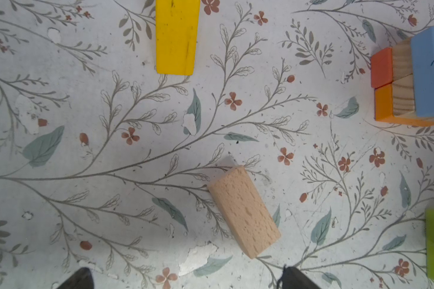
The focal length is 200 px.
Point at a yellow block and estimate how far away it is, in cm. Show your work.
Pixel: (176, 32)
Endpoints: (155, 31), (197, 32)
Apparent size = sqrt((197 - 155)^2 + (32 - 31)^2) = 42 px
True size ≈ 2.9 cm
Distance = focal length * true size / apparent size = 200 * 2.9 / 42 = 13.8 cm
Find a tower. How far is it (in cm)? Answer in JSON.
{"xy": [421, 78], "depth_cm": 15.3}
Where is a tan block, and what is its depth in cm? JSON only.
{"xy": [244, 210], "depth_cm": 14.7}
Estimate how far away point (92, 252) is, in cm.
14.3
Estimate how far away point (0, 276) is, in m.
0.134
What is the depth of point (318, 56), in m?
0.182
